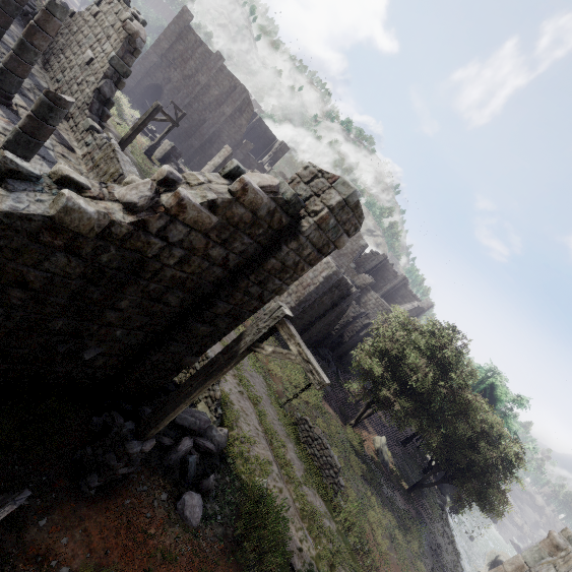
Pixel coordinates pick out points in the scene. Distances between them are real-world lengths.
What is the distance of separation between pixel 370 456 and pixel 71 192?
21622 mm

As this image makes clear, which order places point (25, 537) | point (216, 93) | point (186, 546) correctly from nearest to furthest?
point (25, 537) → point (186, 546) → point (216, 93)

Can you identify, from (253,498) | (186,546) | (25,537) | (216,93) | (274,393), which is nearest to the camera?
(25,537)

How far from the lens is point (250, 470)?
30.9 feet

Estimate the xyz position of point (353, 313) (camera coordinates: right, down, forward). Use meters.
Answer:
(6.02, 2.46, 28.51)

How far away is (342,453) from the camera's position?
16.4m

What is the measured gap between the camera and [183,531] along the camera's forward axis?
6.66 m

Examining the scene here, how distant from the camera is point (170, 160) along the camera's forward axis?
96.4ft

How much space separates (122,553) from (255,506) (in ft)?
11.3

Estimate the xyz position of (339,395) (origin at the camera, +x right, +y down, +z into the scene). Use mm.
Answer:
(4195, 8446, 24538)

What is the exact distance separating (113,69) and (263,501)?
1588 cm

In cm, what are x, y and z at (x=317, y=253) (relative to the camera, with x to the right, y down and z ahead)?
(72, -72, 726)

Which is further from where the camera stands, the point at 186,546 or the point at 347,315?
the point at 347,315

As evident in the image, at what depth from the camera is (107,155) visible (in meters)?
11.2

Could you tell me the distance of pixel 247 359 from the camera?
48.8 ft

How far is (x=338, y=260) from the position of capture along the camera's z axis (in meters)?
41.7

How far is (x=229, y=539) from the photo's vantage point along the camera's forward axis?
736 cm

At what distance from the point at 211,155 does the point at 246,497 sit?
1790 inches

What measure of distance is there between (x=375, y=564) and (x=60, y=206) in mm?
14787

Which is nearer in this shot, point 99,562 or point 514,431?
point 99,562

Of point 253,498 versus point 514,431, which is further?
point 514,431

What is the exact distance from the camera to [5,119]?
9.89 meters

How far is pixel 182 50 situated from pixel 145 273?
45.3 metres
